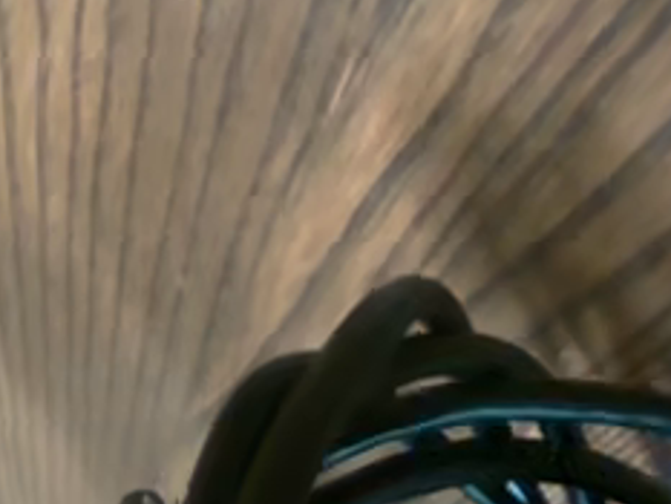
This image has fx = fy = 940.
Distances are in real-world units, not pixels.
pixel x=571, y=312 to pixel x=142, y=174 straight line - 7.8 cm
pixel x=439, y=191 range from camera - 13.6 cm
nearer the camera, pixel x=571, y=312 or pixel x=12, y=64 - pixel x=571, y=312
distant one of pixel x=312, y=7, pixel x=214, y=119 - pixel x=214, y=119
